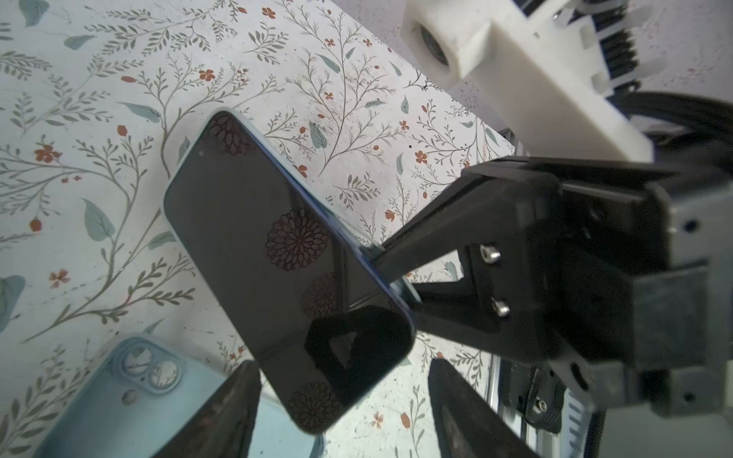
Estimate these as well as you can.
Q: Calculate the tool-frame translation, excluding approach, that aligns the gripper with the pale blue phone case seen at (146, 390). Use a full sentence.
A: The sideways and vertical offset from the gripper's axis to the pale blue phone case seen at (146, 390) is 4.8in left and 2.8in down.
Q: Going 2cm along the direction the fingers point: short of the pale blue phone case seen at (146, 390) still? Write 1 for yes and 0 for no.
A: 1
